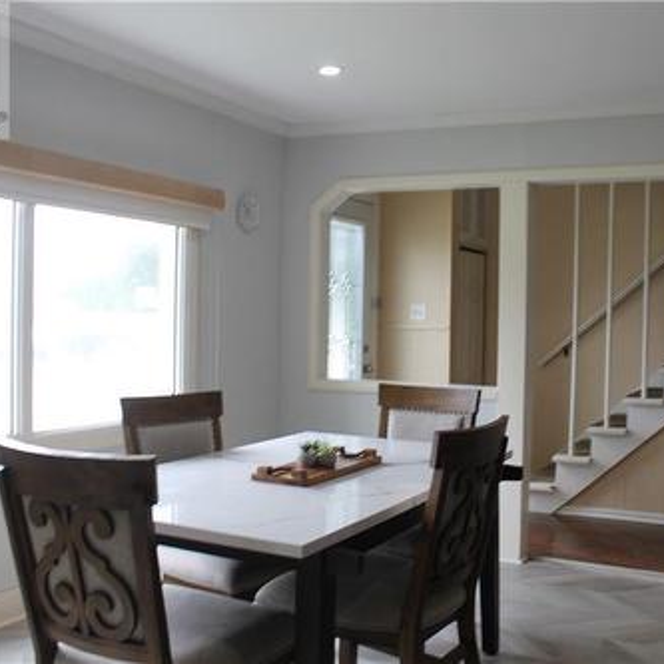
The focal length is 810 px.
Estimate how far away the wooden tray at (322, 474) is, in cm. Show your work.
Edges: (252, 480), (378, 452)
Actual span ≈ 39.5 cm
Span in the image = √((378 − 252)² + (480 − 452)²) = 129 px
Distance from the camera = focal length × actual span ÷ span in the image = 810 × 39.5 ÷ 129 = 248.0 cm
